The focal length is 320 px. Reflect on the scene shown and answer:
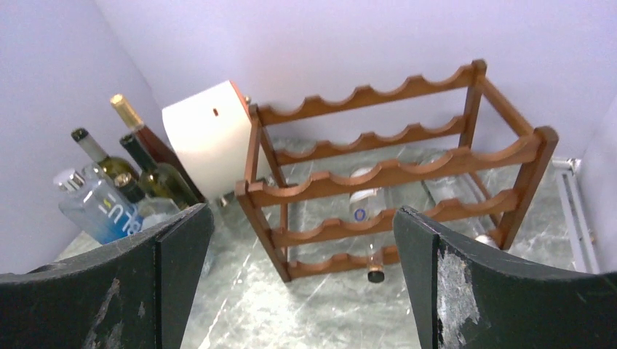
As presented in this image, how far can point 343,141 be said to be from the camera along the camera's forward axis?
895 millimetres

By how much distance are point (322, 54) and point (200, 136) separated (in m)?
0.333

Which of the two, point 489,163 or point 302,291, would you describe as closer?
point 489,163

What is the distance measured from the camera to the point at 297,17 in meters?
0.690

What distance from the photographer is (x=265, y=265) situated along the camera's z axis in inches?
25.82

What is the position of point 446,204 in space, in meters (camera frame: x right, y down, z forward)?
(0.208, 0.050, 0.496)

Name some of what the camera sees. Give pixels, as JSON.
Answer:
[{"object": "clear bottle", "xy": [361, 204]}]

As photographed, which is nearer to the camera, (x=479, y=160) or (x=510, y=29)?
(x=479, y=160)

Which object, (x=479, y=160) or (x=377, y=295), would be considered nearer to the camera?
(x=479, y=160)

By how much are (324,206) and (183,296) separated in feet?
2.042

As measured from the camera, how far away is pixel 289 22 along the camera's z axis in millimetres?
704

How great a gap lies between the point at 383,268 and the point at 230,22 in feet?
2.140

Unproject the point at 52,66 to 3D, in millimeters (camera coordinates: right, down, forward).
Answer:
(-638, -260, 762)

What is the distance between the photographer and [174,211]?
0.576 meters

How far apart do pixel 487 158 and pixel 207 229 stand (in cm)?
40.0

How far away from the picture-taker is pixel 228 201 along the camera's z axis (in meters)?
0.804

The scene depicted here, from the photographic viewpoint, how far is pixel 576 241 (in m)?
0.567

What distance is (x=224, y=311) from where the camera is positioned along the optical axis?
1.969 feet
